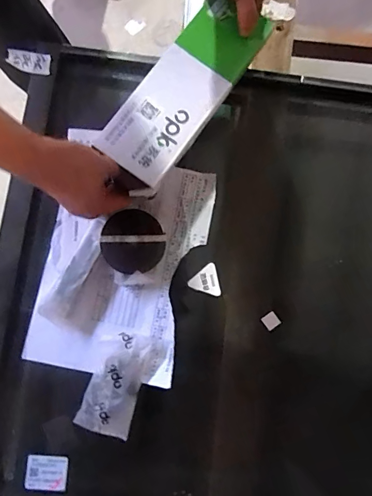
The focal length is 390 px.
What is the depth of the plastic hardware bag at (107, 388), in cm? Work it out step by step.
Opposite edges: (128, 334), (100, 434)
Actual size ≈ 13.2 cm
Apparent size = √((128 - 100)² + (434 - 334)²) = 104 px
Distance = focal length × actual size / apparent size = 390 × 13.2 / 104 = 49.5 cm
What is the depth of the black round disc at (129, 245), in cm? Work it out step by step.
Opposite edges: (99, 241), (166, 241)
Actual size ≈ 8.6 cm
Apparent size = 166 - 99 = 67 px
Distance = focal length × actual size / apparent size = 390 × 8.6 / 67 = 50.1 cm
